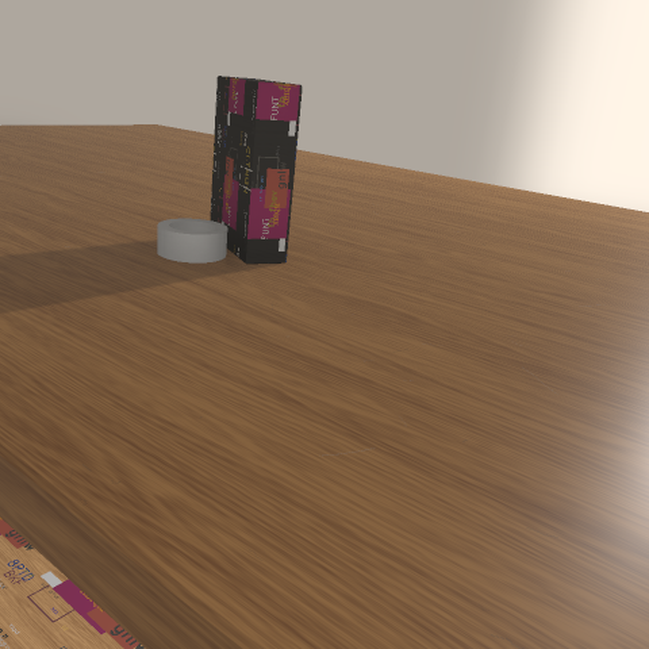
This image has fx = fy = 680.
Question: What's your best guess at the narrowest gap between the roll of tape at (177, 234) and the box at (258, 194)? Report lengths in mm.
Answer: 5 mm.

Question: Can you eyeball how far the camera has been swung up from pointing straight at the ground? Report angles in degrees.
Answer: 70°.

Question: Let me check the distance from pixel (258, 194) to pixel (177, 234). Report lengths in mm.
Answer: 59 mm.

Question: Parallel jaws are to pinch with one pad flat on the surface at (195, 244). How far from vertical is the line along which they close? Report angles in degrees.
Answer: 90°.

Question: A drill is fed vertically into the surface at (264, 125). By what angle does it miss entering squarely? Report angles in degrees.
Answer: 90°.

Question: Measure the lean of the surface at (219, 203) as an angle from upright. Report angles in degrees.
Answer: 0°.

